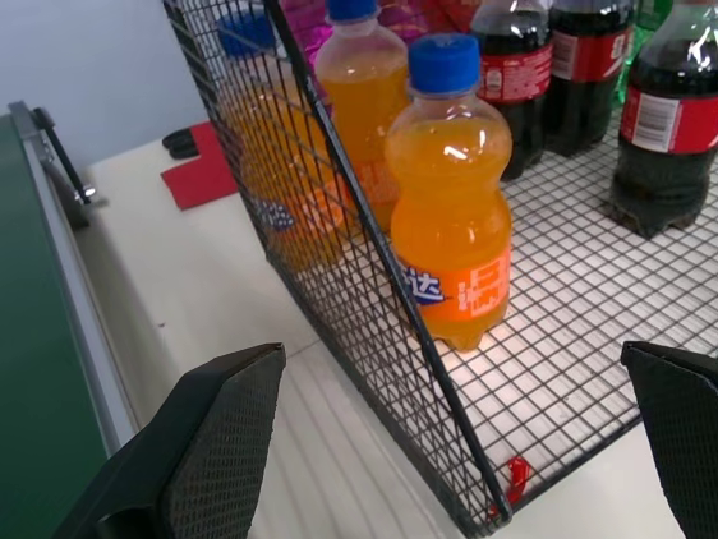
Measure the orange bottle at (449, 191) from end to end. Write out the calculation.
Physical span ≈ 14.9 cm
Edges: (449, 35), (449, 342)
Span in the image = 342 - 35 = 307 px
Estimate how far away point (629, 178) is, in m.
0.316
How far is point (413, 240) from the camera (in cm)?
23.7
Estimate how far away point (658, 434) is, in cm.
9.1
